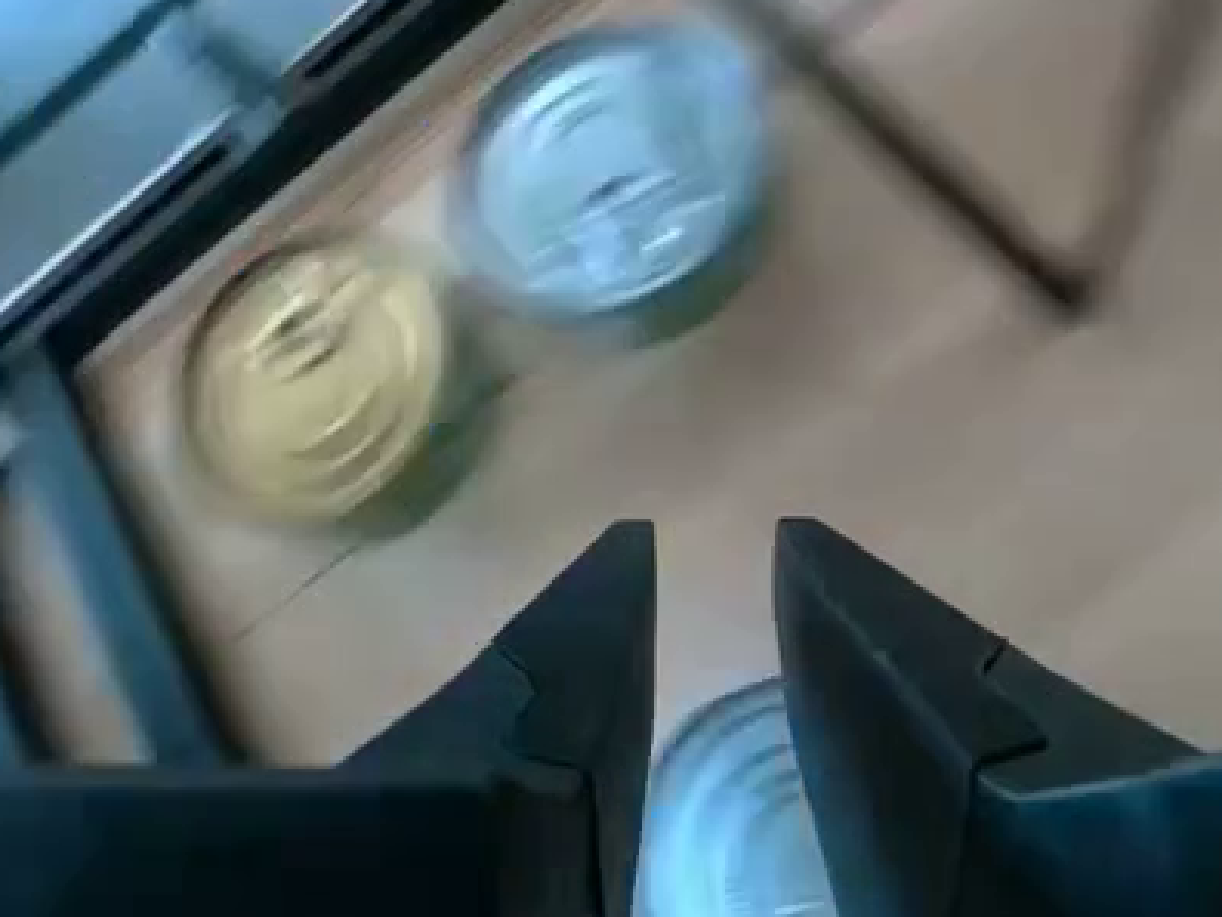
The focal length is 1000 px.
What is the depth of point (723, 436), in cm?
26.8
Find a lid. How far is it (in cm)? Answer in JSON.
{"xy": [322, 341], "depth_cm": 27.4}
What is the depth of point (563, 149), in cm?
27.2
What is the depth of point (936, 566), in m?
0.242
